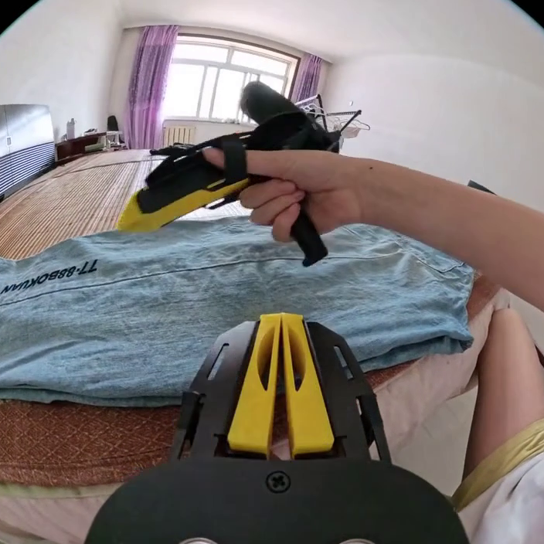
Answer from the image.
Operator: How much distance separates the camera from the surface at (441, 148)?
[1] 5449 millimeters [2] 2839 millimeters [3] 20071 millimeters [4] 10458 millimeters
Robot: 2
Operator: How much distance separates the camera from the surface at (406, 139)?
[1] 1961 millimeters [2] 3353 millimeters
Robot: 2
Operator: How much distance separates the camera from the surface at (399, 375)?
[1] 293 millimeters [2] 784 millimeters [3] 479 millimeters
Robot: 1
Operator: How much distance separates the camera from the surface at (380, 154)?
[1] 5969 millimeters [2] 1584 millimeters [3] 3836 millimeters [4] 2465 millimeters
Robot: 3
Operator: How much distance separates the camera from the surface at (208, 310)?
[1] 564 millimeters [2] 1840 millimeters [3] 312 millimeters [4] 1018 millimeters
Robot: 3
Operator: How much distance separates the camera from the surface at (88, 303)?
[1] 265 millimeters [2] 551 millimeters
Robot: 1
